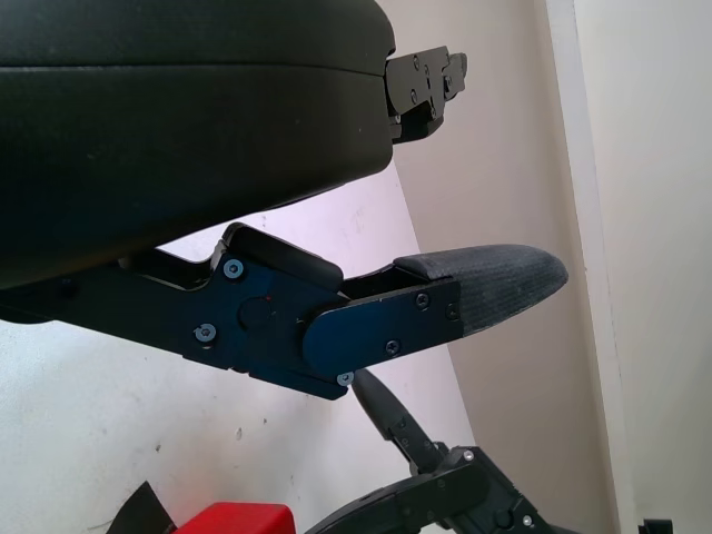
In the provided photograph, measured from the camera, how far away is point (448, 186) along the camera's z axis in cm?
56.4

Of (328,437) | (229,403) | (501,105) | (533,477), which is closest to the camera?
(229,403)

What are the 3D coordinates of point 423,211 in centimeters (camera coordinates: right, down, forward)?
(9.1, -6.8, 58.6)

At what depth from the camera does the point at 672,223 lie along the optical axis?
56.2 cm

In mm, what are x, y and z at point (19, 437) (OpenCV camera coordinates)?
(-106, 55, 136)

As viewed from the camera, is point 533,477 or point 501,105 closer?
point 501,105

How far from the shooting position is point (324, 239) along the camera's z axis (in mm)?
350

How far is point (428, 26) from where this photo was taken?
489 millimetres

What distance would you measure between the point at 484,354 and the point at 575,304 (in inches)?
5.91

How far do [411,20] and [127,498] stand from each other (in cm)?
51.3

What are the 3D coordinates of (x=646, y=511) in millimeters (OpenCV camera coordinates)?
(538, 459, 798)

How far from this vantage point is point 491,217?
0.572 m

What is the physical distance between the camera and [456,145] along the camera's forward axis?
0.539 meters

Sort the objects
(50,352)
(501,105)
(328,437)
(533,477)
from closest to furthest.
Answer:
(50,352) → (328,437) → (501,105) → (533,477)

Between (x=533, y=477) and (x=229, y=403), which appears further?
(x=533, y=477)

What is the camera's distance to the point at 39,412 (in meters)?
0.142

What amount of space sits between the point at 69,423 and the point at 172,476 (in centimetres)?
5.3

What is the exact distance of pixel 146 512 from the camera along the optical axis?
17.0 centimetres

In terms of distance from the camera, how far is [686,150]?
0.521 meters

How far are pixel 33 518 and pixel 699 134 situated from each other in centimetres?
67.3

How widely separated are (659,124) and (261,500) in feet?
1.892

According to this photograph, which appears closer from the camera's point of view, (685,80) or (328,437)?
(328,437)

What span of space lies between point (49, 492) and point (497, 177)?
0.525 m
